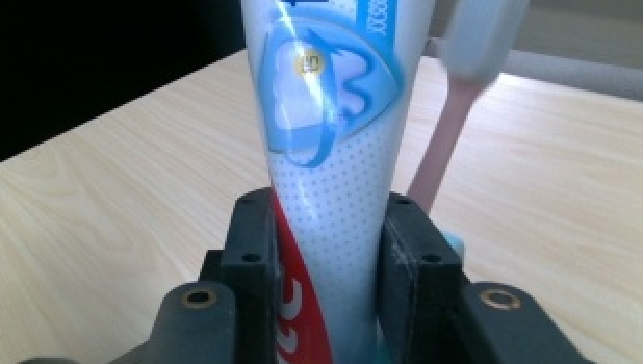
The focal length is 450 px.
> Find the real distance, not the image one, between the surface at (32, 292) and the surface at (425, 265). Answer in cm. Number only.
27
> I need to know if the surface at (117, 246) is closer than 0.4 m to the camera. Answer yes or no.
yes
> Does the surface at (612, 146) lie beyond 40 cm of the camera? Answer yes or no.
no
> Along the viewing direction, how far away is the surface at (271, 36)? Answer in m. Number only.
0.08
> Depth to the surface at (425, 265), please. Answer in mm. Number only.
76
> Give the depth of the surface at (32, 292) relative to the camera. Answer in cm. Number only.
26
